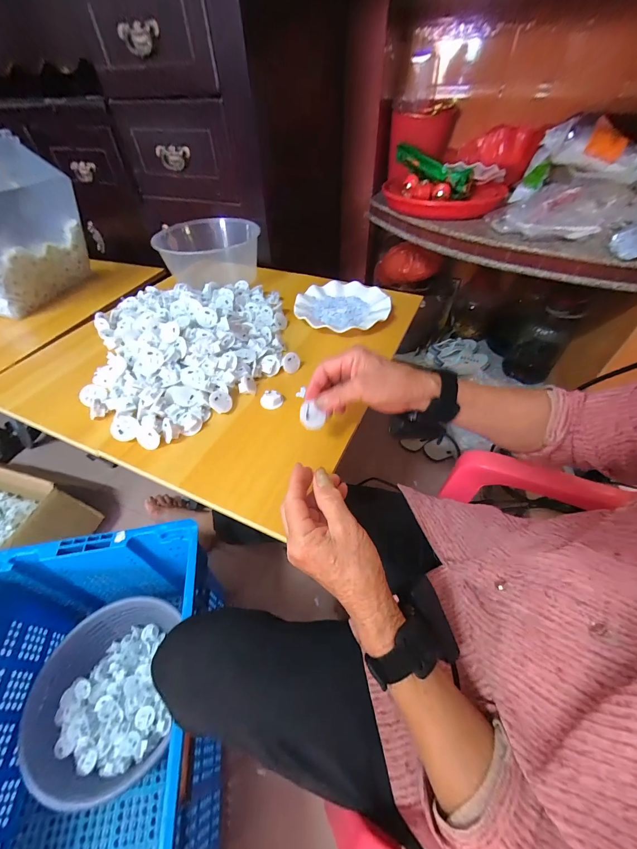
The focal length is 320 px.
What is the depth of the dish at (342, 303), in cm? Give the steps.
Edges: (293, 306), (391, 309)
True size ≈ 19.5 cm
Apparent size = √((391 − 293)² + (309 − 306)²) = 98 px
Depth = focal length × true size ÷ apparent size = 320 × 19.5 ÷ 98 = 63.7 cm
